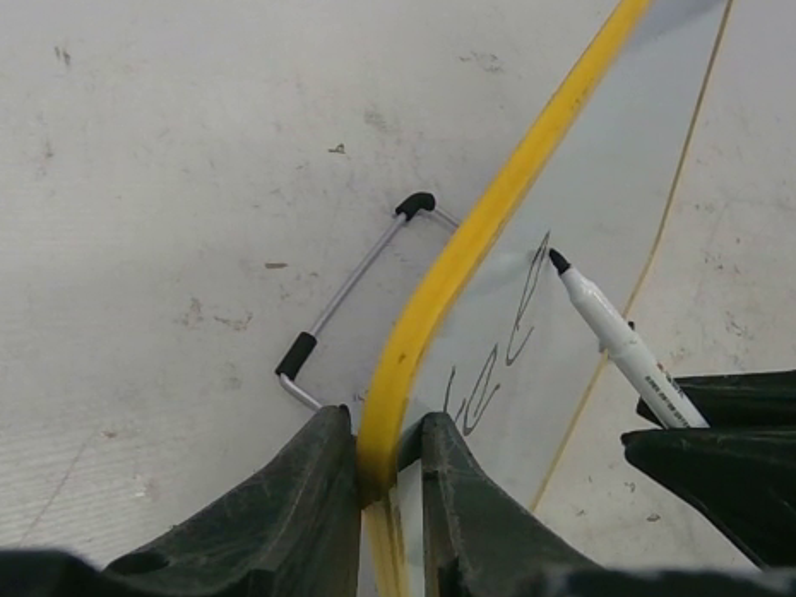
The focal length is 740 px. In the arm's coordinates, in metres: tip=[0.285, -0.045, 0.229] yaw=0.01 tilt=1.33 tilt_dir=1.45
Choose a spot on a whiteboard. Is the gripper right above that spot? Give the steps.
Whiteboard: at (444, 373)
Spot straight below the gripper: (386, 425)
Offset right in the image ≈ 0.005 m
Offset up in the image ≈ 0.007 m
Image right, in the arm's axes = (cos(yaw), sin(yaw)) = (cos(0.01), sin(0.01)) = (1.000, 0.010)
Image up, in the arm's axes = (-sin(yaw), cos(yaw)) = (-0.010, 1.000)
Move = offset right × image right + offset up × image up = 0.005 × (1.000, 0.010) + 0.007 × (-0.010, 1.000) = (0.005, 0.007) m
Goal = tip + move = (0.285, -0.045) + (0.005, 0.007) = (0.290, -0.038) m
Distance to move = √(0.005² + 0.007²) = 0.009 m
Lined up (within 0.02 m)? 0.009 < 0.02, so yes
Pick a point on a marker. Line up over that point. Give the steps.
Marker: at (630, 353)
Spot straight below the gripper: (386, 425)
Offset right in the image ≈ 0.077 m
Offset up in the image ≈ 0.035 m
Image right, in the arm's axes = (cos(yaw), sin(yaw)) = (cos(0.01), sin(0.01)) = (1.000, 0.010)
Image up, in the arm's axes = (-sin(yaw), cos(yaw)) = (-0.010, 1.000)
Move = offset right × image right + offset up × image up = 0.077 × (1.000, 0.010) + 0.035 × (-0.010, 1.000) = (0.077, 0.036) m
Goal = tip + move = (0.285, -0.045) + (0.077, 0.036) = (0.362, -0.009) m
Distance to move = √(0.077² + 0.036²) = 0.085 m
Lined up already (within 0.02 m)? 0.085 ≥ 0.02, so no
